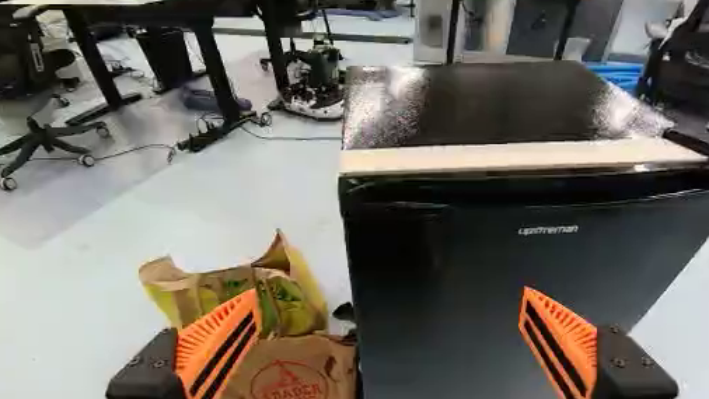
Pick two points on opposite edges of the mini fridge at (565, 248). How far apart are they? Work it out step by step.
Real size ~ 43.7 cm
Endpoints: (348, 256), (703, 243)
Size in the image = sqrt((703 - 348)**2 + (256 - 243)**2) = 355 px
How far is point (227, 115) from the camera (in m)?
2.085
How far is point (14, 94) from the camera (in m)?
1.502
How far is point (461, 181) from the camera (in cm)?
34.1
